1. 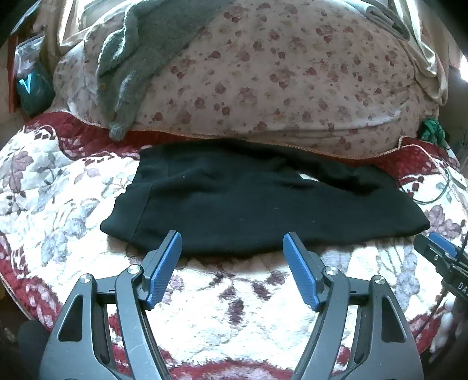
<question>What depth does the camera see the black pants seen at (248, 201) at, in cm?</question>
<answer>23.2 cm</answer>
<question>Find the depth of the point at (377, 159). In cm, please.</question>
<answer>38.3 cm</answer>
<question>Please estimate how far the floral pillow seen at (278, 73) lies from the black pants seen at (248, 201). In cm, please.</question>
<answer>35.0 cm</answer>
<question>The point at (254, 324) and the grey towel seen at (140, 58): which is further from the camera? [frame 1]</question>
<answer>the grey towel seen at (140, 58)</answer>
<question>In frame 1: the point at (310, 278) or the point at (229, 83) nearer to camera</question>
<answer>the point at (310, 278)</answer>
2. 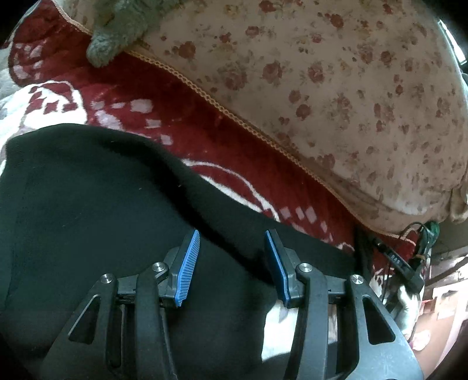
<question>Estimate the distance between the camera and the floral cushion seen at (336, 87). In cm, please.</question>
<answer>19.1 cm</answer>
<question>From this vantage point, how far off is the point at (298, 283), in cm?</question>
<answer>7.0 cm</answer>
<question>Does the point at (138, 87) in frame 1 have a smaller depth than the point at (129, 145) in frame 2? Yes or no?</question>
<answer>no</answer>
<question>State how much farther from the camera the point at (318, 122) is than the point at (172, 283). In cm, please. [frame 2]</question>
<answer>15.1 cm</answer>
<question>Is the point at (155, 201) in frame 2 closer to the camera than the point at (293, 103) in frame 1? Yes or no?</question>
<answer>yes</answer>
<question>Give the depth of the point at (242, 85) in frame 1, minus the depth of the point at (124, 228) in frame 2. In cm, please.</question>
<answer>26.7 cm</answer>
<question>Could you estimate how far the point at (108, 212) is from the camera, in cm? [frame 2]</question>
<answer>10.8 cm</answer>
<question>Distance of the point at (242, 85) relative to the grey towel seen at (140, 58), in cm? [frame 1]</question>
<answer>28.1 cm</answer>
